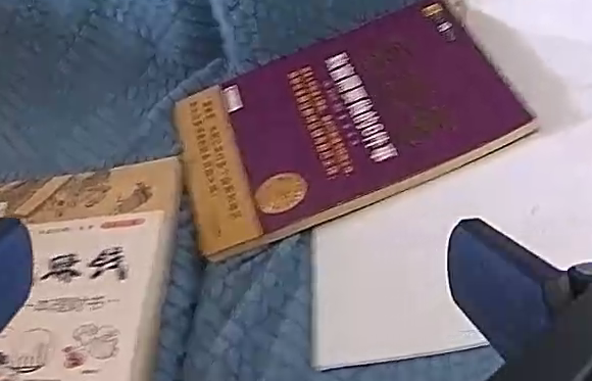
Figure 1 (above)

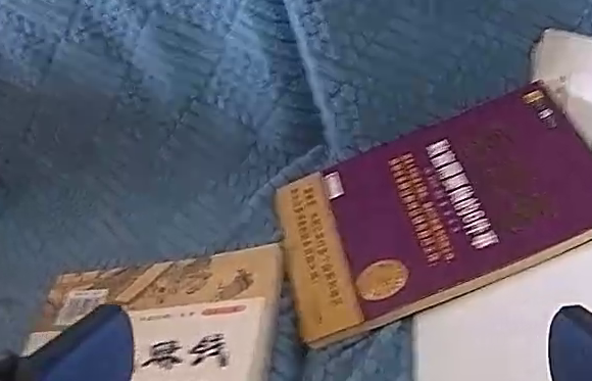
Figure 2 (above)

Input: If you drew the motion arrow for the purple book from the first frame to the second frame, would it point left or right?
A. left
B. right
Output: B
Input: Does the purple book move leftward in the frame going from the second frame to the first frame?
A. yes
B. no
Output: A
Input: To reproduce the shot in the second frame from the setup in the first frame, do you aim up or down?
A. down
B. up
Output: B
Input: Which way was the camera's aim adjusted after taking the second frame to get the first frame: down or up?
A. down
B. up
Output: A
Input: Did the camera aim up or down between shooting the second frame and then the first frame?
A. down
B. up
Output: A
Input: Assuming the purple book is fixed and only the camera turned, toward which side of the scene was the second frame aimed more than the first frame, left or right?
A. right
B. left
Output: B
